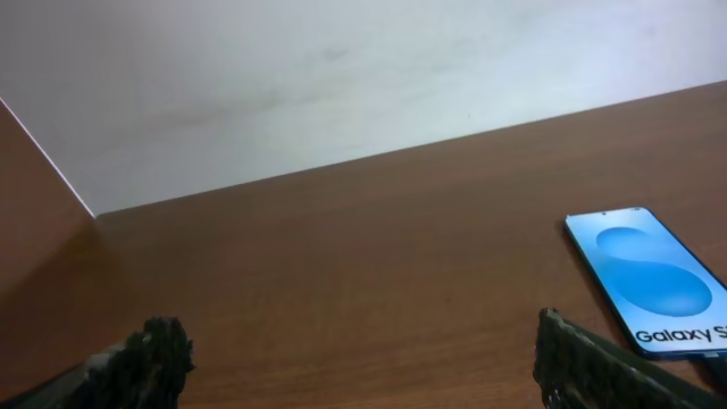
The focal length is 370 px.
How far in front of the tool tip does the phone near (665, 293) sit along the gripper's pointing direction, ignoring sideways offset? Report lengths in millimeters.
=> 142
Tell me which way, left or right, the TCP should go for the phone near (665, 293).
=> right
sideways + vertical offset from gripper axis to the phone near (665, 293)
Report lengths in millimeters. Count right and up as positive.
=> (222, -104)
